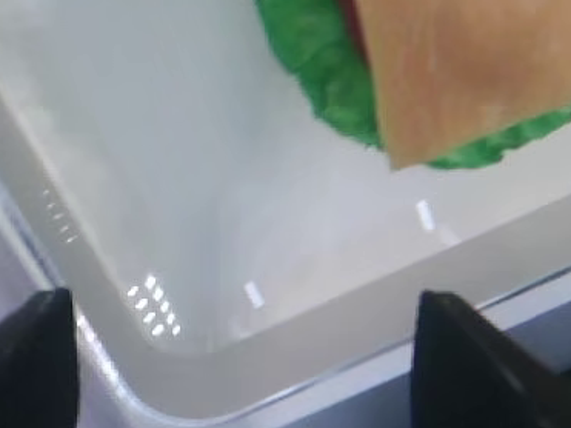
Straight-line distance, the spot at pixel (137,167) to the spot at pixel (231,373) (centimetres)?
The Euclidean distance from the spot at pixel (137,167) to the spot at pixel (231,373) measures 7.9 centimetres.
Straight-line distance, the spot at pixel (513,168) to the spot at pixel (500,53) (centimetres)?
The Euclidean distance from the spot at pixel (513,168) to the spot at pixel (500,53) measures 8.7 centimetres.
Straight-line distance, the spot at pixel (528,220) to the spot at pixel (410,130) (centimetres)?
The Euclidean distance from the spot at pixel (528,220) to the spot at pixel (410,130) measures 10.3 centimetres.
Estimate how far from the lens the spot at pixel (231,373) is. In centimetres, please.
The distance between the lens and the spot at pixel (231,373) is 25.9 centimetres.
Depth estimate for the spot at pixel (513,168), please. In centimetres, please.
The camera is separated from the spot at pixel (513,168) by 25.9 centimetres.
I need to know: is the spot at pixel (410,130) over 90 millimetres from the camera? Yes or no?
Yes
